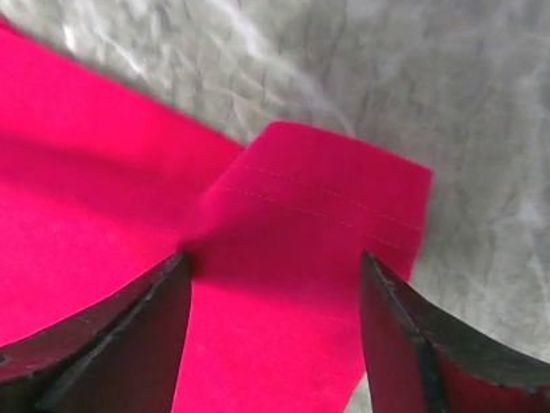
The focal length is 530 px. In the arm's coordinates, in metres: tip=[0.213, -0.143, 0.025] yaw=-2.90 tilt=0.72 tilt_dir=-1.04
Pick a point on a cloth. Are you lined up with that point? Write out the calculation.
Cloth: pixel (20, 185)
Going straight down, the gripper lands at: (275, 264)
Gap right in the picture ~ -0.089 m
Gap up in the picture ~ 0.020 m
Picture right, in the arm's axes = (cos(yaw), sin(yaw)) = (cos(-2.90), sin(-2.90)) = (-0.971, -0.239)
Picture up, in the arm's axes = (-sin(yaw), cos(yaw)) = (0.239, -0.971)
Move = gap right * picture right + gap up * picture up = -0.089 * (-0.971, -0.239) + 0.020 * (0.239, -0.971) = (0.091, 0.002) m
Target = tip + move = (0.213, -0.143) + (0.091, 0.002) = (0.304, -0.141) m
Distance to move = sqrt(0.091**2 + 0.002**2) = 0.091 m
Lined up (within 0.02 m)? 0.091 >= 0.02, so no
